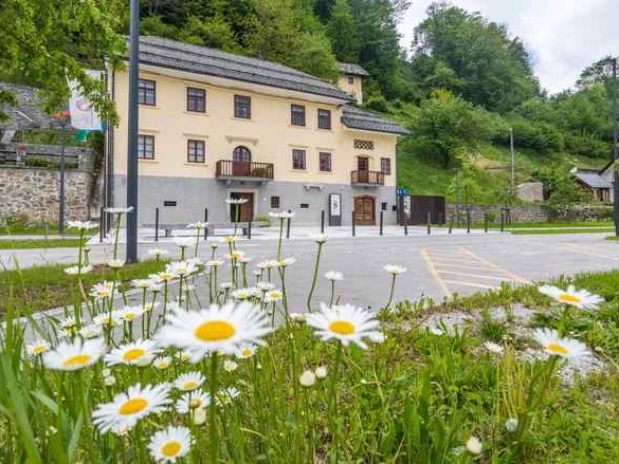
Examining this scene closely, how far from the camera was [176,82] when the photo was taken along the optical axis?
70.5ft

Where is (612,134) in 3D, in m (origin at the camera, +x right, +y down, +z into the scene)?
(45.23, -14.55, 54.39)

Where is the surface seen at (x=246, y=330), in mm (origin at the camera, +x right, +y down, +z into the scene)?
(-93, 144, 538)

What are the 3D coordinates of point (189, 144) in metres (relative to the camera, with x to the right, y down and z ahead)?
(-7.16, -5.26, 22.06)

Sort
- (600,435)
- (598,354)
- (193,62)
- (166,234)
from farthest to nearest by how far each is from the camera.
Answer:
(193,62)
(166,234)
(598,354)
(600,435)

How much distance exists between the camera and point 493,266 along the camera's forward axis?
649 centimetres

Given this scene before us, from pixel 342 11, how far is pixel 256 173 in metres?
37.6

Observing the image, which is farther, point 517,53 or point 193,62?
point 517,53

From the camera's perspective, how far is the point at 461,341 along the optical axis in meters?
2.22

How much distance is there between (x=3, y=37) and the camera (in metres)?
3.55

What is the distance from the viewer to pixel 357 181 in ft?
86.2

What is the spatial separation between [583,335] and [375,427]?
75.0 inches

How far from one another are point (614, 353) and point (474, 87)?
203 ft

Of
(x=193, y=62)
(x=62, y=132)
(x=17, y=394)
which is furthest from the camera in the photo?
(x=193, y=62)

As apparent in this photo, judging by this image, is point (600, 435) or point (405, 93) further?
point (405, 93)

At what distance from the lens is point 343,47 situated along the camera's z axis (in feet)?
161

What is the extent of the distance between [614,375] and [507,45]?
81.4 meters

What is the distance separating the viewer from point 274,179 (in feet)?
79.5

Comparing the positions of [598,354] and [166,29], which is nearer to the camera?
[598,354]

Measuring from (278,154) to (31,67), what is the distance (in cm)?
2087

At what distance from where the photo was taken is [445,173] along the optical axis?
36.1 metres

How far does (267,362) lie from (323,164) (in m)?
25.3

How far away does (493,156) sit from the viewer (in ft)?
142
